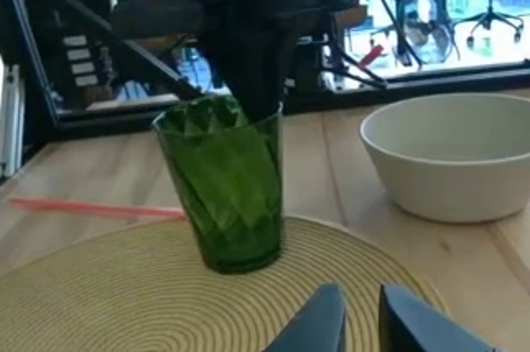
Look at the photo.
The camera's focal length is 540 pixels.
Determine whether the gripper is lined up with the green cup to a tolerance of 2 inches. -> No.
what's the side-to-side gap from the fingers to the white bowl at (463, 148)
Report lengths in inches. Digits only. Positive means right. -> 5.0
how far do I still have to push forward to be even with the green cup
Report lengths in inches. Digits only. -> 9.0
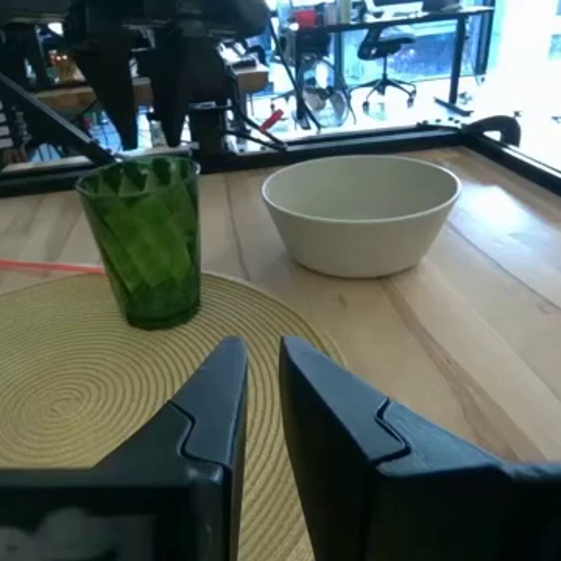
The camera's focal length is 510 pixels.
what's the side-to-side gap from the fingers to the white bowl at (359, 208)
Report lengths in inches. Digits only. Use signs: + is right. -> 5.0
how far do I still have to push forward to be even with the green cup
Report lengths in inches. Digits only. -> 9.2
